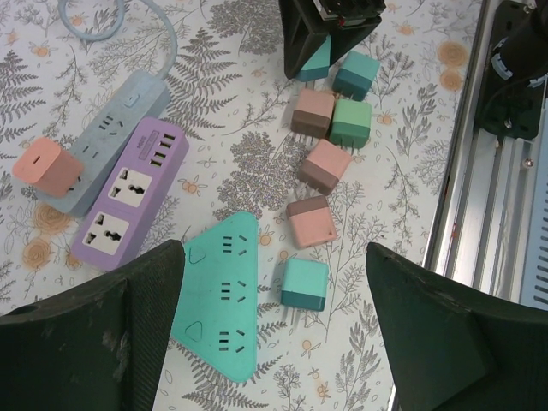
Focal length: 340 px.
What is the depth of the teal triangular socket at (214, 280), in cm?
29.4
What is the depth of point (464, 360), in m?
0.071
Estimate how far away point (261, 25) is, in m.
0.428
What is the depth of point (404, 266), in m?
0.109
